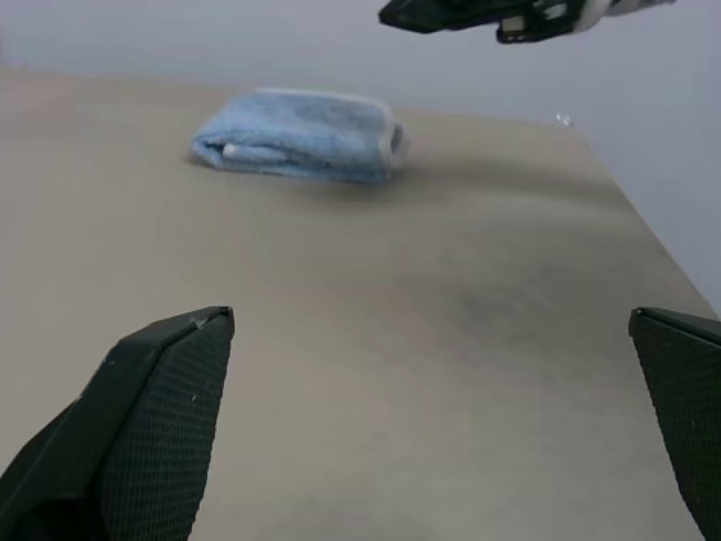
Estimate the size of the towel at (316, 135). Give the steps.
True span ≈ 15.6 cm
Edges: (204, 123), (405, 145)
Span in the image = sqrt((405 - 204)^2 + (145 - 123)^2) = 202 px
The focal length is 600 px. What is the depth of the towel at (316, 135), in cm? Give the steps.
Distance from the camera = focal length * true span / span in the image = 600 * 15.6 / 202 = 46.3 cm
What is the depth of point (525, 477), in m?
0.216
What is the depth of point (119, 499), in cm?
6.3
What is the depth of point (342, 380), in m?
0.256
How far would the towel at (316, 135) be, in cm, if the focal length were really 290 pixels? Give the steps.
Distance from the camera = focal length * true span / span in the image = 290 * 15.6 / 202 = 22.4 cm
